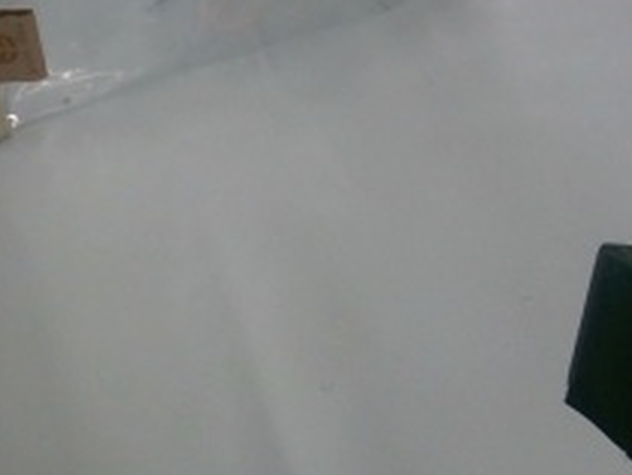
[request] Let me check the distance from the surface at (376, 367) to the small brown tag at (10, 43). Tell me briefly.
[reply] My estimate is 16.3 cm.
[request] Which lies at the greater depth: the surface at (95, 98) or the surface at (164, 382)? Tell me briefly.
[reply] The more distant is the surface at (95, 98).
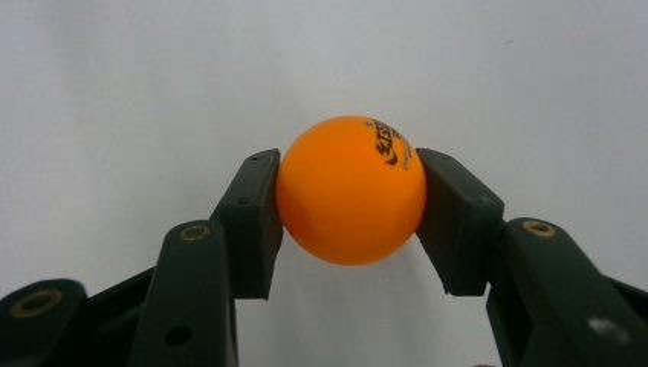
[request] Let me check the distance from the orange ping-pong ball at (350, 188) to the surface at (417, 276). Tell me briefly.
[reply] My estimate is 7.5 cm.
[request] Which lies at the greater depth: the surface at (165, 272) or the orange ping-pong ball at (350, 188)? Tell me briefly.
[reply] The more distant is the orange ping-pong ball at (350, 188).
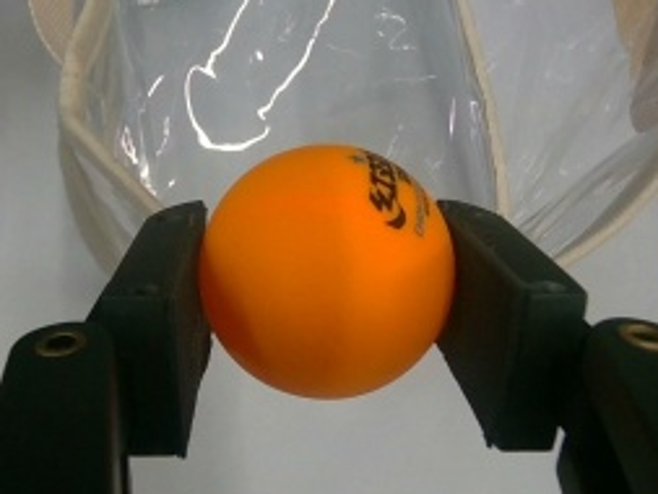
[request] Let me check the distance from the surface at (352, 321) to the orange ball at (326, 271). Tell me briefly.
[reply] My estimate is 0.8 cm.
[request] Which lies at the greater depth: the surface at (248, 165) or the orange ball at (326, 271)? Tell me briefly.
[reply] The more distant is the surface at (248, 165).
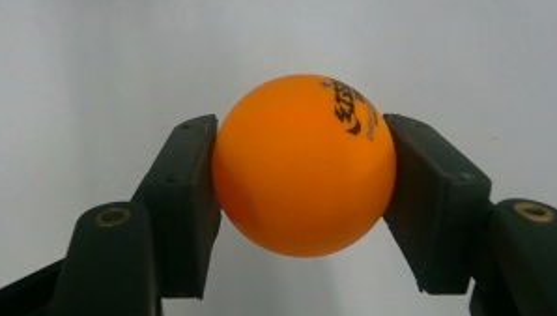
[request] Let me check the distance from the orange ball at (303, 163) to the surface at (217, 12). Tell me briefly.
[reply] My estimate is 15.0 cm.
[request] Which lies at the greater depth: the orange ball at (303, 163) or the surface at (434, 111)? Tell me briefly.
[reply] The more distant is the surface at (434, 111).
